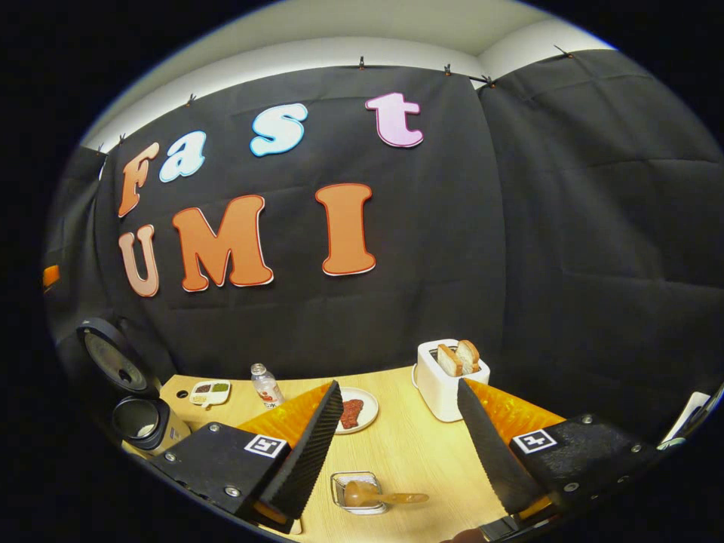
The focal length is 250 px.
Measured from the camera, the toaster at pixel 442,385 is 0.410 meters away.
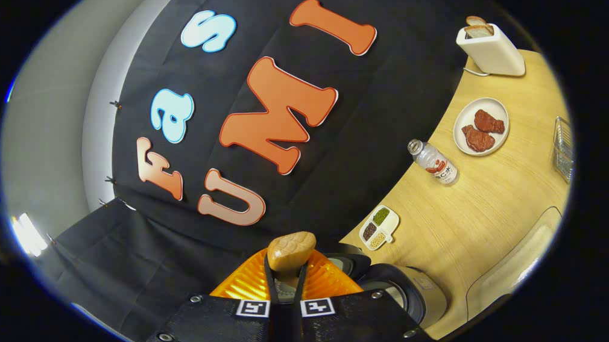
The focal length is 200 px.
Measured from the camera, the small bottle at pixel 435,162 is 0.399 meters away.
